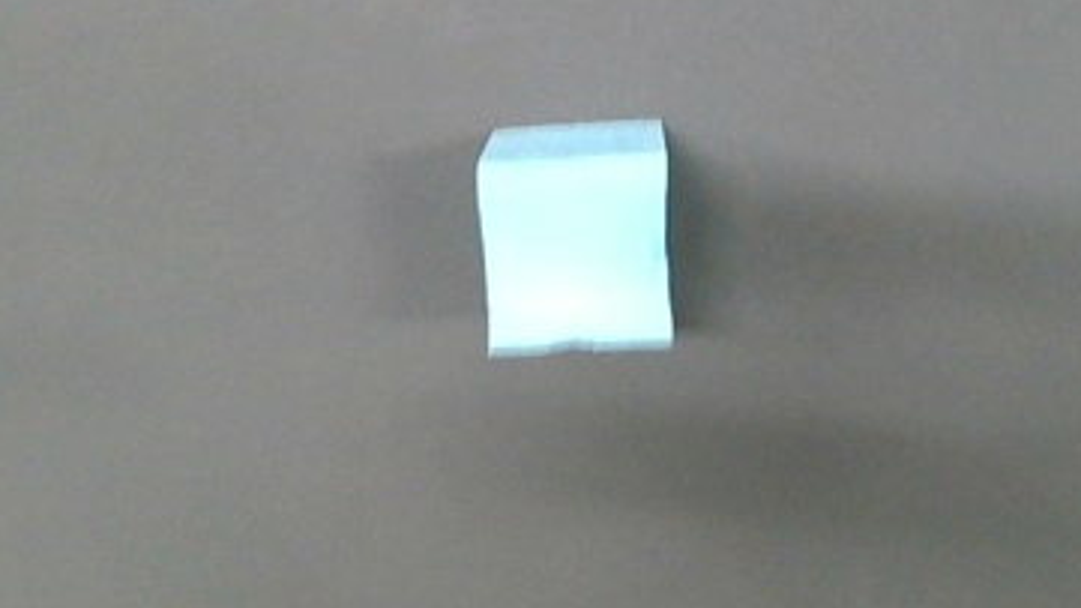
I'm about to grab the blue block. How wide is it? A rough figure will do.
6 centimeters

